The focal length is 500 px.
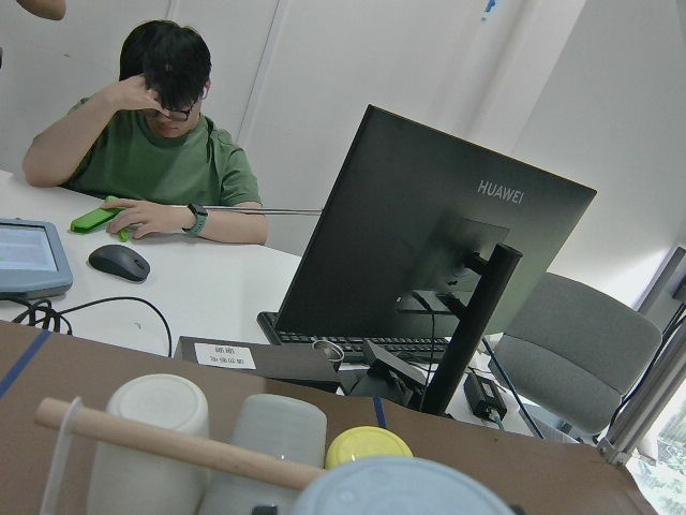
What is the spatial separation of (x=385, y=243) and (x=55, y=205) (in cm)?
78.7

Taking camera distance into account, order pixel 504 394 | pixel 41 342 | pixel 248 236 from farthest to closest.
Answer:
1. pixel 248 236
2. pixel 504 394
3. pixel 41 342

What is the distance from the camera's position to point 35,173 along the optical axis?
1092 millimetres

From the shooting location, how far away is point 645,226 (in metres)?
2.089

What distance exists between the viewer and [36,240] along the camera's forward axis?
2.778ft

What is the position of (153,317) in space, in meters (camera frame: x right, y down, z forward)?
(-0.318, 0.102, 0.826)

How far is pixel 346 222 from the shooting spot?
0.611m

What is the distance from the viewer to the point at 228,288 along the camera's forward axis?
1008mm

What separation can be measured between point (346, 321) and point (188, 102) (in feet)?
2.203

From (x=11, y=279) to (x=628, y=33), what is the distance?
198.3 centimetres

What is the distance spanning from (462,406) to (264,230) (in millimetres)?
660

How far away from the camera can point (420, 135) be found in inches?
23.40

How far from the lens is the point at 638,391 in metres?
0.686

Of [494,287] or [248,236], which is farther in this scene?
[248,236]

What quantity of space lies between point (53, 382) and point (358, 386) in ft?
1.445

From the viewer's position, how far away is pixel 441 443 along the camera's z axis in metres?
0.623

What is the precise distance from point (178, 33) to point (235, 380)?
80.8cm

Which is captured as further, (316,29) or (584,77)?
(316,29)

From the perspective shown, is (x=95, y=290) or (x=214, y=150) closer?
(x=95, y=290)

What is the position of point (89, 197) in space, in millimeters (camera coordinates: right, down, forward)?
(-597, -136, 1161)

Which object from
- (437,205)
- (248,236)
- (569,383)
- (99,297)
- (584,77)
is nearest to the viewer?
(437,205)

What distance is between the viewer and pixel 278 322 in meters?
0.659

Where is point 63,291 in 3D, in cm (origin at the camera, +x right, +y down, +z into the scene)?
(-44.2, 5.6, 78.1)
